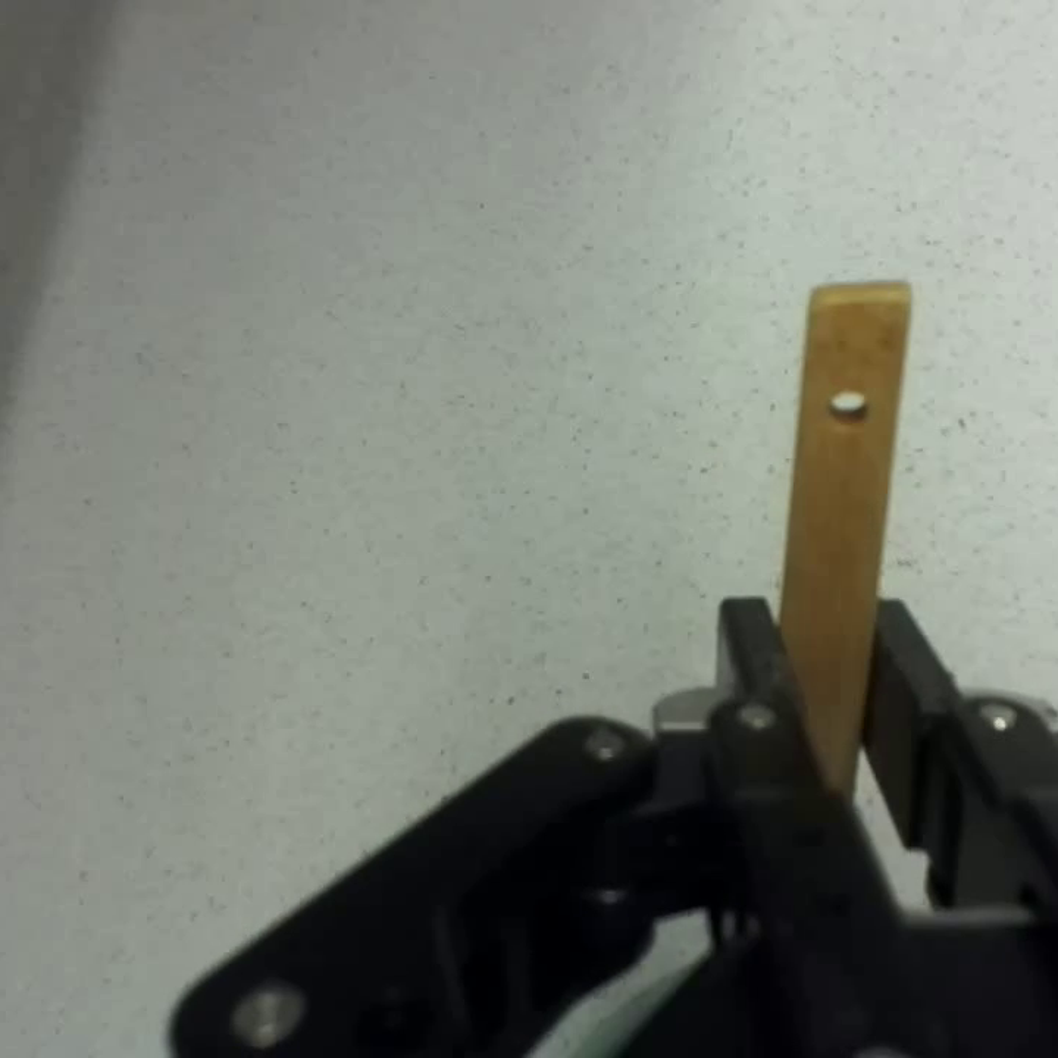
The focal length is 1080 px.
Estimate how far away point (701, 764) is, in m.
0.127
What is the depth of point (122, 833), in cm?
42.2
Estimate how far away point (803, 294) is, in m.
0.385
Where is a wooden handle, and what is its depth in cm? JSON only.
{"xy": [850, 362], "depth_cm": 14.0}
